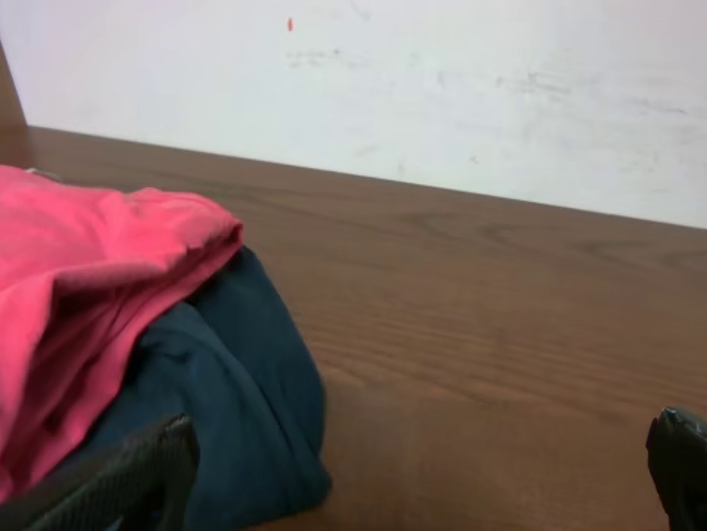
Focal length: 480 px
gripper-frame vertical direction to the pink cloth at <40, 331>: down
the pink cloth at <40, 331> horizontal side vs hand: left
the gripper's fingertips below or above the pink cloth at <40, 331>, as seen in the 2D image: below
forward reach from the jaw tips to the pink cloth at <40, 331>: 0.079 meters
